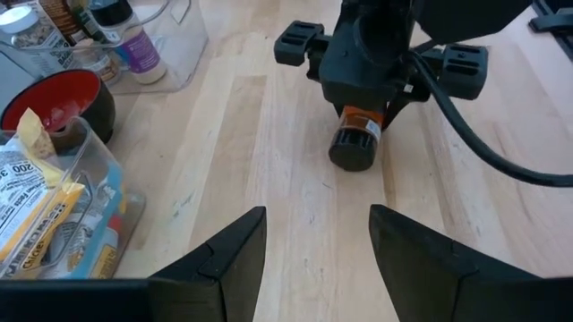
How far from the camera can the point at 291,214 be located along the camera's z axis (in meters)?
0.280

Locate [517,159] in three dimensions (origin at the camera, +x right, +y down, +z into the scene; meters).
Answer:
(0.224, -0.004, 0.280)

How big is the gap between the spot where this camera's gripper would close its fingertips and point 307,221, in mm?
168

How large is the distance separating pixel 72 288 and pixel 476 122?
0.364 metres

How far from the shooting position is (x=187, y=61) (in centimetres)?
41.7

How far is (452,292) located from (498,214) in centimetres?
24.5

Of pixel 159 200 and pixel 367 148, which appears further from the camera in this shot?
pixel 159 200

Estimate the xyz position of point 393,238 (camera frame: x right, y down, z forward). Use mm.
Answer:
(31, 22, 86)

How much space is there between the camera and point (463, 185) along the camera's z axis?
273 mm

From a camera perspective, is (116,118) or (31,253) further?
(116,118)

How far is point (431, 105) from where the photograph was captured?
0.333 meters

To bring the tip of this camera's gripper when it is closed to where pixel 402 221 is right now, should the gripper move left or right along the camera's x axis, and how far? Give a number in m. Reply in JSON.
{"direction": "right", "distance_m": 0.025}

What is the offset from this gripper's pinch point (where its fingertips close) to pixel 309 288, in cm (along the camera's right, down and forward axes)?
(0.7, 8.4, 13.0)

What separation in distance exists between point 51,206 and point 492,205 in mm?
355

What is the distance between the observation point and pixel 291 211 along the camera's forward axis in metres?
0.282

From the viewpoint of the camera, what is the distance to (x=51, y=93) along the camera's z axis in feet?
1.168

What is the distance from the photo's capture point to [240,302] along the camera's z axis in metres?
0.072

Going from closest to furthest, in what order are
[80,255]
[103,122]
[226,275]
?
[226,275]
[80,255]
[103,122]

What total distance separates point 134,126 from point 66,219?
0.190 meters

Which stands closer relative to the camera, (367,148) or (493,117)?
(367,148)

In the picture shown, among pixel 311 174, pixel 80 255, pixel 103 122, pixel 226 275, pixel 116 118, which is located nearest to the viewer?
pixel 226 275

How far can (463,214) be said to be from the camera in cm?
25.7

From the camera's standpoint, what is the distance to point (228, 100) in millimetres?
384

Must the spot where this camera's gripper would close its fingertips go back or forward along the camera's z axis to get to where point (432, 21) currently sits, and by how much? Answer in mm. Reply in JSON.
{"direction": "forward", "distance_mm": 32}

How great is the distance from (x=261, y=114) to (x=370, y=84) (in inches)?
7.35

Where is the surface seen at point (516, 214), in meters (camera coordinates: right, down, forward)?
(0.199, 0.044, 0.251)
